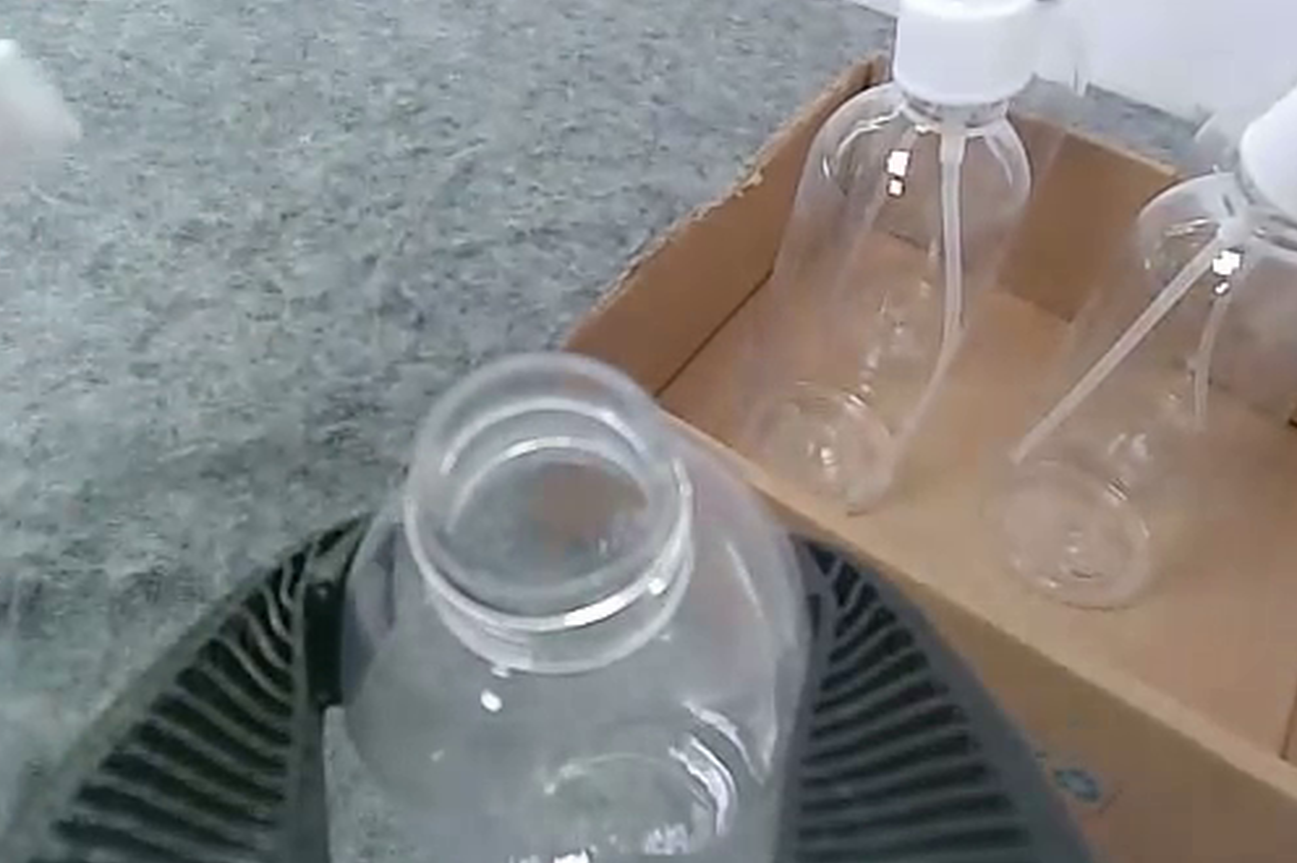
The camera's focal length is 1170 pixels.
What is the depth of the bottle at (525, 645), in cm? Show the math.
Real size ~ 4.4 cm
Opposite edges: (346, 645), (804, 645)
Size in the image = 804 - 346 = 458 px
Depth = focal length * real size / size in the image = 1170 * 4.4 / 458 = 11.2 cm
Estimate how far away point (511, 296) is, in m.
0.32
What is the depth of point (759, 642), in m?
0.11
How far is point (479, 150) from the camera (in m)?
0.36
